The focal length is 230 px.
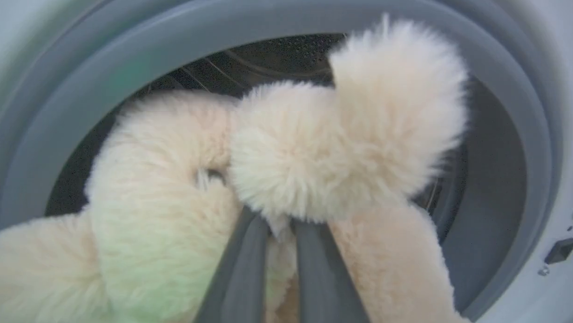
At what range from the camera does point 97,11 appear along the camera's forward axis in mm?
73

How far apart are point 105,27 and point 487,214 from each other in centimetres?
25.1

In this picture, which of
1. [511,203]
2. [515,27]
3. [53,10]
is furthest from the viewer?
[511,203]

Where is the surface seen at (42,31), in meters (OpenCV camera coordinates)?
(-0.086, -0.046, 0.073)

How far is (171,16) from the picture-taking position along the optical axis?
0.245 ft

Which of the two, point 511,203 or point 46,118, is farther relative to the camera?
point 511,203

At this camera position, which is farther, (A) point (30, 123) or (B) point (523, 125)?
(B) point (523, 125)

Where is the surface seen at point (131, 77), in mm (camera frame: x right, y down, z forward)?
(-57, -31, 82)

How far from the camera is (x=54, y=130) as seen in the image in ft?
0.276

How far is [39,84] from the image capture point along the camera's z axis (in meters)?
0.080

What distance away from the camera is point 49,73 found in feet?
0.258

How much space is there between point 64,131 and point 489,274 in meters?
0.277

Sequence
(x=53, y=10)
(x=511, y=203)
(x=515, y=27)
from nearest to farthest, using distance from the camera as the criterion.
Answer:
(x=53, y=10) → (x=515, y=27) → (x=511, y=203)

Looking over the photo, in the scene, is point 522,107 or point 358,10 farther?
point 522,107

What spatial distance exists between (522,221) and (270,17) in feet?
0.647

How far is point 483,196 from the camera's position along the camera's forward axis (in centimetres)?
16.7

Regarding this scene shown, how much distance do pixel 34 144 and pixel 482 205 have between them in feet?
0.877

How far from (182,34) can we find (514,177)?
0.641 feet

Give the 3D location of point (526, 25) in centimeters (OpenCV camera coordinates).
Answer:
(10.8, -6.1, 9.4)

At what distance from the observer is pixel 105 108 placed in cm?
8.6

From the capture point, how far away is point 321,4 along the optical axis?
0.259ft

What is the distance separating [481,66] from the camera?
0.096 metres

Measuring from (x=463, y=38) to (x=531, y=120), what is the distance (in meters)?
0.064
